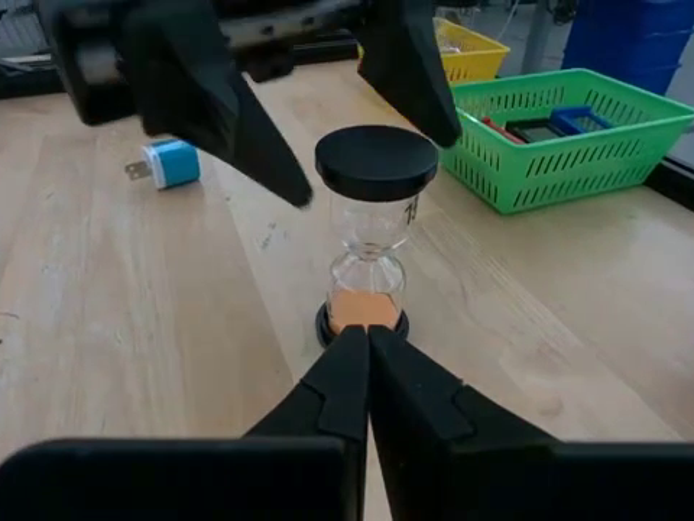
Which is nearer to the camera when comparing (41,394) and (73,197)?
(41,394)

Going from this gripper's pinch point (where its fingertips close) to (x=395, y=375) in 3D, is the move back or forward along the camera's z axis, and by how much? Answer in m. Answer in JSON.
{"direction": "back", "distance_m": 0.030}

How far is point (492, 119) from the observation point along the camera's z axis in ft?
1.27

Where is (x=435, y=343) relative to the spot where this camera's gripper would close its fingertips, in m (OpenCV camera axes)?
(0.039, 0.021, 0.123)

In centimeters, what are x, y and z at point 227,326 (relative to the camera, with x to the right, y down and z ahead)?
(-6.1, 3.4, 23.8)

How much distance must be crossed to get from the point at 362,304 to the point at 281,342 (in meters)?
0.05

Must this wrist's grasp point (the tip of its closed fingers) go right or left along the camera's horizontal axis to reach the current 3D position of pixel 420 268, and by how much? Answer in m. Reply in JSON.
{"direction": "right", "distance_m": 0.038}

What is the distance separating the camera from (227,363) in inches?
8.60

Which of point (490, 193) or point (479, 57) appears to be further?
point (479, 57)

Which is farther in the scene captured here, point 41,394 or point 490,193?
point 490,193

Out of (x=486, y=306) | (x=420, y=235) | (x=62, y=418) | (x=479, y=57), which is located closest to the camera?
(x=62, y=418)

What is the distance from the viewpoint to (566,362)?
0.23 metres

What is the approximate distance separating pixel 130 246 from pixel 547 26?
2987 millimetres

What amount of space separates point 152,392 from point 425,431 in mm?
174

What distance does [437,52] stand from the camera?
20.2cm

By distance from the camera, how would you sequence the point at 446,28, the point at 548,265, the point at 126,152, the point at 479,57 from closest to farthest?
the point at 548,265 < the point at 126,152 < the point at 479,57 < the point at 446,28

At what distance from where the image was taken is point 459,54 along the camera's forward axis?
0.44 m

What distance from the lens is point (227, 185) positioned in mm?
355

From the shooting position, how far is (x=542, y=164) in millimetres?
298

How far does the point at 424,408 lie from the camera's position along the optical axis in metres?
0.07

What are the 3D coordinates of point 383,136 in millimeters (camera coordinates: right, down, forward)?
(14, -49, 187)

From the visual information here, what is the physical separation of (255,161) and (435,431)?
0.13 meters

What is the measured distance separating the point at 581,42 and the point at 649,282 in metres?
3.03

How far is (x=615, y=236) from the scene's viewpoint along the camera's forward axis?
31.0cm

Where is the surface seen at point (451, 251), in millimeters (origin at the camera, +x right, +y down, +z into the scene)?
(64, -6, 294)

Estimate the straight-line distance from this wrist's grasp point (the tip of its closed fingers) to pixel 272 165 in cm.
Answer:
8.2

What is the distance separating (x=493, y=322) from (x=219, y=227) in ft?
0.59
